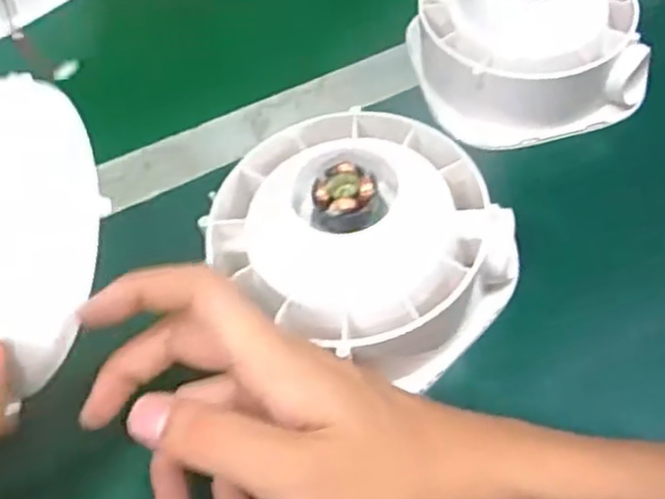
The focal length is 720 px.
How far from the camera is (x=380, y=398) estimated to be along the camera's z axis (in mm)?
273

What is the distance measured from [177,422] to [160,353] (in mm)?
59

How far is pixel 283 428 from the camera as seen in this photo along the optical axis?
0.836ft

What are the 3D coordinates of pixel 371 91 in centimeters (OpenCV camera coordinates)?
(2.5, -9.9, 43.8)

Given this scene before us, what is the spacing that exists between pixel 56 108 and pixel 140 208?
13.0 centimetres

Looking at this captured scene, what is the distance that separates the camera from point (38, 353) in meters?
0.279

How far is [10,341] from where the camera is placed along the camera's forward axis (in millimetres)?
274

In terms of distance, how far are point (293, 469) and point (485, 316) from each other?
0.132 metres

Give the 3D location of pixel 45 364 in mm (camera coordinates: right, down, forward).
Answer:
(-99, 39, 282)

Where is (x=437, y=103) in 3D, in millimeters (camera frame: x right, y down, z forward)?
(64, -88, 419)

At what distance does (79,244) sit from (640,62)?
11.92 inches

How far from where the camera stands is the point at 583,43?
1.255 ft

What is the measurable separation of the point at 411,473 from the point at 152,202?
0.231 m

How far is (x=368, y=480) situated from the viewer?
9.89 inches

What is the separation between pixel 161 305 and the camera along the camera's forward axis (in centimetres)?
27.0

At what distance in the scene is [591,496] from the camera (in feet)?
0.814

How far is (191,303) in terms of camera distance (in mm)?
272
